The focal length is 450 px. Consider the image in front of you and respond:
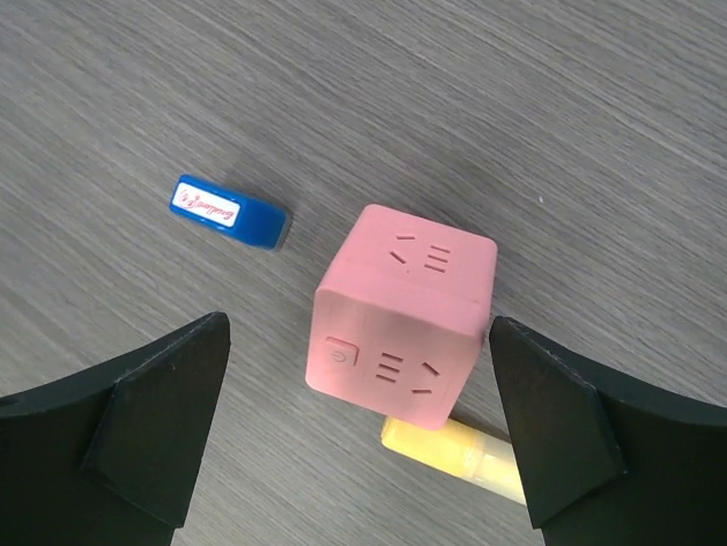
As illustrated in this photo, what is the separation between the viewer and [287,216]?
237 millimetres

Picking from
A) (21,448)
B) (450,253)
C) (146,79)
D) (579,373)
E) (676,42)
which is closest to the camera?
(21,448)

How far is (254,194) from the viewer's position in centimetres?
24.0

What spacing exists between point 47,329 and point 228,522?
14.8 centimetres

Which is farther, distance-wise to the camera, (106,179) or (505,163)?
(106,179)

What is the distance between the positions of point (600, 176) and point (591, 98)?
3.8 centimetres

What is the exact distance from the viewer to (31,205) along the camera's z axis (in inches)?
10.15

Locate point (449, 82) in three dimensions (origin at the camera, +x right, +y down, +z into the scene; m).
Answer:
(0.043, -0.096, 0.228)

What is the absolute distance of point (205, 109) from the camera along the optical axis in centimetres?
24.5

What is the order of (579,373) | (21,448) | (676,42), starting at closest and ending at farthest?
(21,448), (579,373), (676,42)

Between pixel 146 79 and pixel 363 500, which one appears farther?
pixel 146 79

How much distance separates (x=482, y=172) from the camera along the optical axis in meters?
0.225

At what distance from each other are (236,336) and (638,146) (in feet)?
0.728

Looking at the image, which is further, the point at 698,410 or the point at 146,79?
the point at 146,79

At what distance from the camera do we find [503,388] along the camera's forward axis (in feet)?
0.453

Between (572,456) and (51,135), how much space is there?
0.300 meters

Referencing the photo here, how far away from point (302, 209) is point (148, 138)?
9.7 cm

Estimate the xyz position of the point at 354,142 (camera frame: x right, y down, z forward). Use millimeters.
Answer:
(-5, -67, 234)

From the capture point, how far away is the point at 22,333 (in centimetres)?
25.7

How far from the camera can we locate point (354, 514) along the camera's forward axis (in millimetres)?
229

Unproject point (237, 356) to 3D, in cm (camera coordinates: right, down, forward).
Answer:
(-6.7, 4.4, 23.9)

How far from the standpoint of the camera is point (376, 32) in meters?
0.234

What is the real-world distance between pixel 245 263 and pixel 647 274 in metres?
0.200
